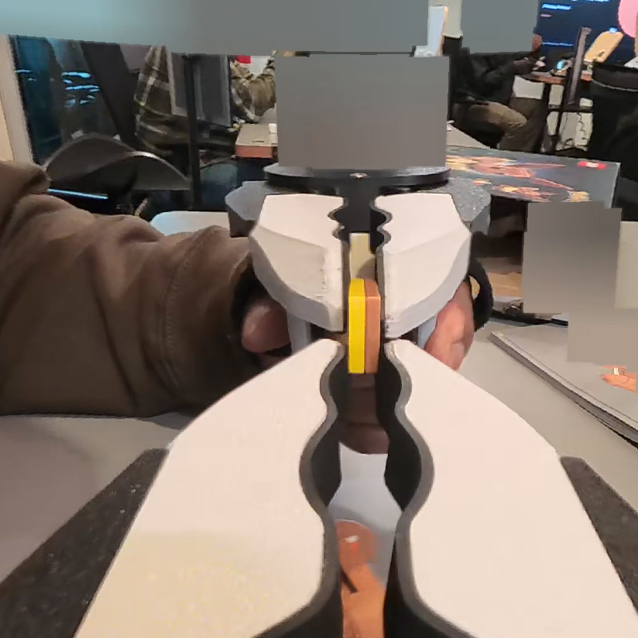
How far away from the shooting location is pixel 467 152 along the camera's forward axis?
0.74 meters

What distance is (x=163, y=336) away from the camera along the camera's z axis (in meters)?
0.31

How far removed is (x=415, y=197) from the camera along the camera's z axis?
0.22 m

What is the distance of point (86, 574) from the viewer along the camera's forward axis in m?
0.07

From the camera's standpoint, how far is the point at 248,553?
0.08 metres

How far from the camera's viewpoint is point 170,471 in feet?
0.30

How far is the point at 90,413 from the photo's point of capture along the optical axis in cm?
34.2

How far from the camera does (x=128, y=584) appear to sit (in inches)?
2.85
